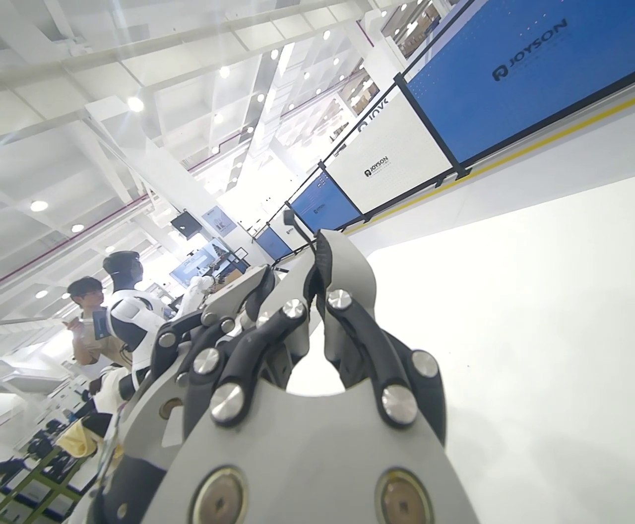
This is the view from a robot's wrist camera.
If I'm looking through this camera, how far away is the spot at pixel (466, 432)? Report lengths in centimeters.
22.0cm
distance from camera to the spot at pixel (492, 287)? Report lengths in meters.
0.321m
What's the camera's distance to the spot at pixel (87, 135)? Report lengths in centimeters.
336.0cm
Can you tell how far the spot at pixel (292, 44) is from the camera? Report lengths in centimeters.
461.4cm
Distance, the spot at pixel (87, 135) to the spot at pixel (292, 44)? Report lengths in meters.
4.143m
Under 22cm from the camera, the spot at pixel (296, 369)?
no
